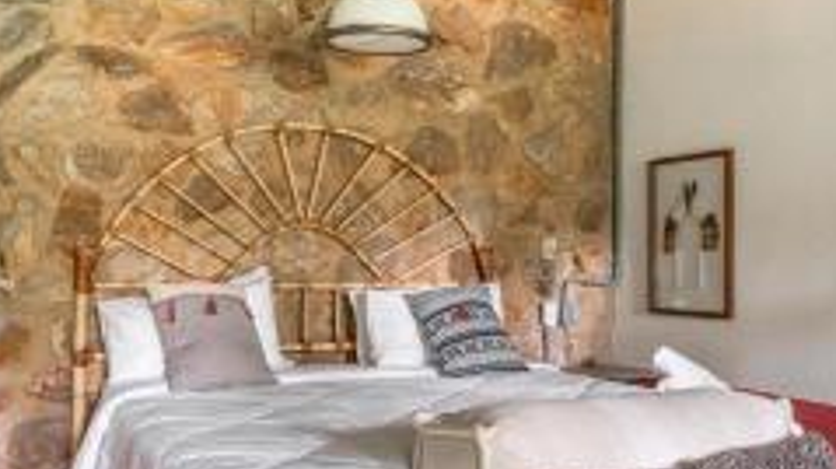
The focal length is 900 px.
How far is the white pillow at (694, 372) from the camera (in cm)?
289.1
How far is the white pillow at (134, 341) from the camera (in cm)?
346.7
